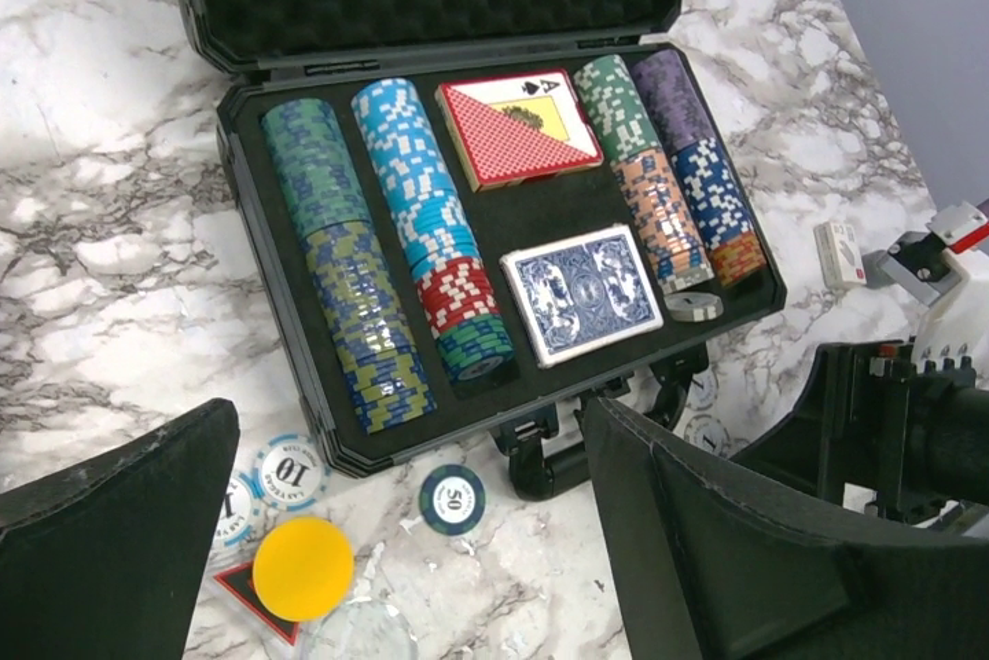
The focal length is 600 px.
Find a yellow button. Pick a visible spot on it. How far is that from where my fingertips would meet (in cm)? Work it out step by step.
Where the fingertips would meet: at (413, 412), depth ≈ 14.9 cm
Yellow button: at (305, 563), depth ≈ 29.8 cm
Forward = object depth − fingertip depth = 29.8 − 14.9 = 14.9 cm
Right of the fingertips ≈ -6.2 cm
Down from the fingertips ≈ 9.5 cm
Straight-line distance = √(forward² + right² + down²) = √(14.9² + (-6.2)² + 9.5²) = 18.7 cm
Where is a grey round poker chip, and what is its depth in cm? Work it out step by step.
Location: (692, 308)
Edge pixels: (665, 306), (723, 306)
Size in the image = 723 − 665 = 58 px
True size ≈ 3.4 cm
Distance from the camera = focal length × true size / size in the image = 600 × 3.4 / 58 = 35.2 cm
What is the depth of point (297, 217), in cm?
29.5
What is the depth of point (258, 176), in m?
0.298
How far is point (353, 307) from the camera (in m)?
0.285
